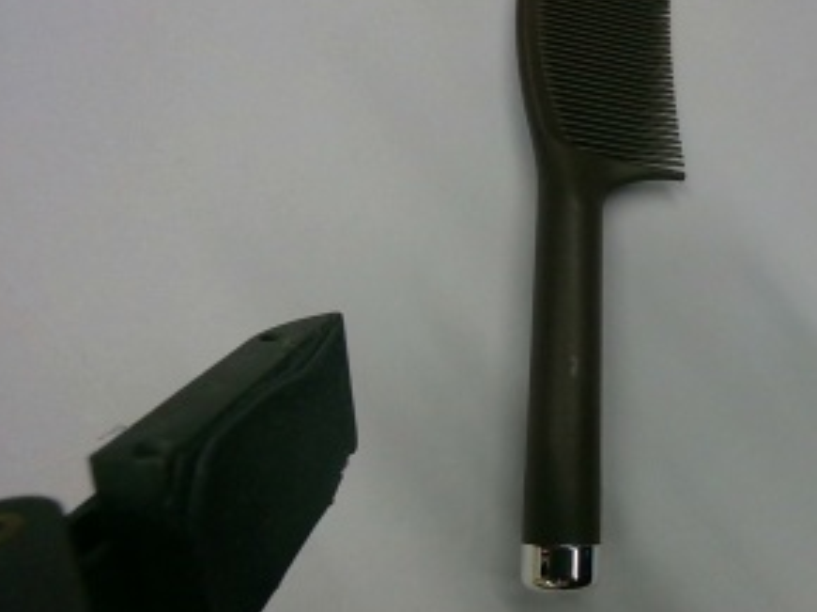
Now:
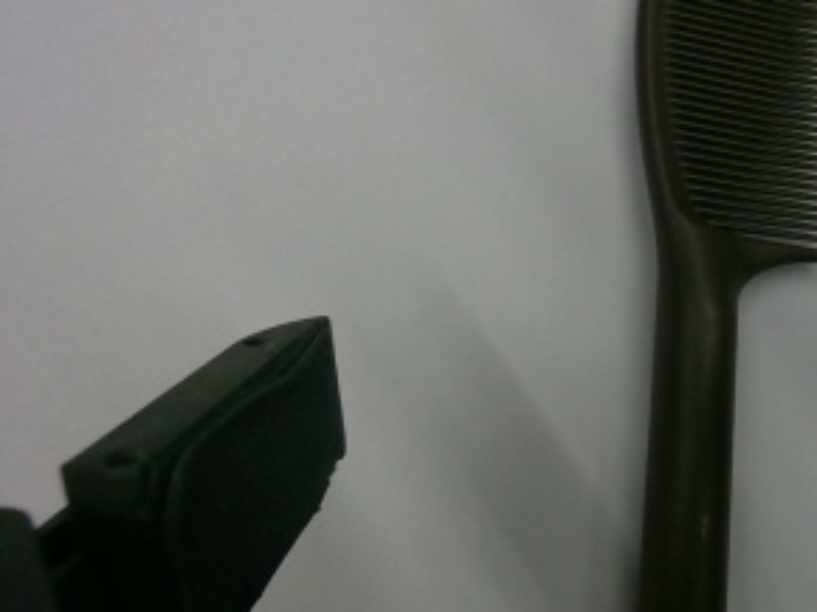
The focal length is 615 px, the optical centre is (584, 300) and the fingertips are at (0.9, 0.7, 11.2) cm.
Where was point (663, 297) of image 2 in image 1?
[540, 203]
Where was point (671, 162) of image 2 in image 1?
[546, 103]
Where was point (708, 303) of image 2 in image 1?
[573, 198]
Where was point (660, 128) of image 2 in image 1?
[536, 80]
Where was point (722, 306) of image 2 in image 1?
[586, 202]
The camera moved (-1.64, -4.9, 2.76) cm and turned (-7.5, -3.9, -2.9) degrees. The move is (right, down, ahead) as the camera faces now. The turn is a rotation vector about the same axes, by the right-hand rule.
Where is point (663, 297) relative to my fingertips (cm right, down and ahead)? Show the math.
Match in image 1: (540, 203)
Lens distortion: small
Without the rotation = (540, 203) rotated by (7.5, 3.9, 2.9) degrees = (588, 117)
Shift in y = 117 − 297 = -180 px
Pixels from centre = 117 − 300 = -183 px
Depth = (focal length × move down − pixels from centre × move ahead) / shift = (615 × (-4.9) − (-183) × 2.76) / (-180) = (-3013.5 − (-505.08)) / (-180) = -2508.42 / (-180) = 13.9 cm
Right of the camera = (x − centre x) × depth / focal length = (663 − 584) × 13.9 / 615 = 1.8 cm
Down from the camera = (y − centre y) × depth / focal length = (297 − 300) × 13.9 / 615 = -0.1 cm
From the fingertips = (right, down, depth) − fingertips = (1.8, -0.1, 13.9) − (0.9, 0.7, 11.2) = (0.9, -0.8, 2.7) cm
Between the fingers? no
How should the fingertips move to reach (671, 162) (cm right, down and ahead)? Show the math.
Match in image 1: (546, 103)
Lens distortion: small
Without the rotation = (546, 103) rotated by (7.5, 3.9, 2.9) degrees = (600, 9)
Shift in y = 9 − 162 = -153 px
Pixels from centre = 9 − 300 = -291 px
Depth = (focal length × move down − pixels from centre × move ahead) / shift = (615 × (-4.9) − (-291) × 2.76) / (-153) = (-3013.5 − (-803.16)) / (-153) = -2210.34 / (-153) = 14.4 cm
Right of the camera = (x − centre x) × depth / focal length = (671 − 584) × 14.4 / 615 = 2.0 cm
Down from the camera = (y − centre y) × depth / focal length = (162 − 300) × 14.4 / 615 = -3.2 cm
From the fingertips = (right, down, depth) − fingertips = (2.0, -3.2, 14.4) − (0.9, 0.7, 11.2) = (1.1, -3.9, 3.2) cm
Between the fingers? no
